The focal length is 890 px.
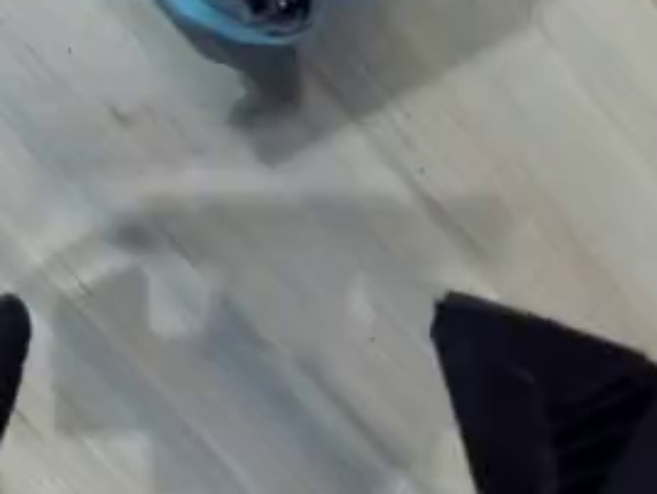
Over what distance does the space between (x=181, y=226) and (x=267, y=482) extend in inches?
4.96

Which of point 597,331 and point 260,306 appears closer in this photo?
point 260,306

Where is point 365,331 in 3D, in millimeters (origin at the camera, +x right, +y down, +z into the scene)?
(16, 39, 414)

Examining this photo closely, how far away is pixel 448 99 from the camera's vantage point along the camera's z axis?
40.9 cm

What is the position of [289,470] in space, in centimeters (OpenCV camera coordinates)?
(-1.9, 10.4, 41.5)

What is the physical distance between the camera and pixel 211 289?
40.0 centimetres

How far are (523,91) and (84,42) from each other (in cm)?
19.6

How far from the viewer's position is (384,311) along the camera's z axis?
414 mm

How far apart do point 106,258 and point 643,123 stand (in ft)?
0.821

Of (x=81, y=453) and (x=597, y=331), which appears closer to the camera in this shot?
(x=81, y=453)

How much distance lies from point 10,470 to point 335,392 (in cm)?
15.3

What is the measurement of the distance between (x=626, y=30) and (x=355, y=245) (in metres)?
0.154

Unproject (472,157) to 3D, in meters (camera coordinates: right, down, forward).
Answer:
(0.064, -0.040, 0.413)

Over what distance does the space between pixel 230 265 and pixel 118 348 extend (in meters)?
0.063

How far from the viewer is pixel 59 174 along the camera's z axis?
0.384 metres

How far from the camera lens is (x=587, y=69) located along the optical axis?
1.369ft

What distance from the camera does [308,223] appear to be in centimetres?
40.4

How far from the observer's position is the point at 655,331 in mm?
436

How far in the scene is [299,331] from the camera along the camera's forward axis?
1.341 ft

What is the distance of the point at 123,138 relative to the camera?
38.7 cm
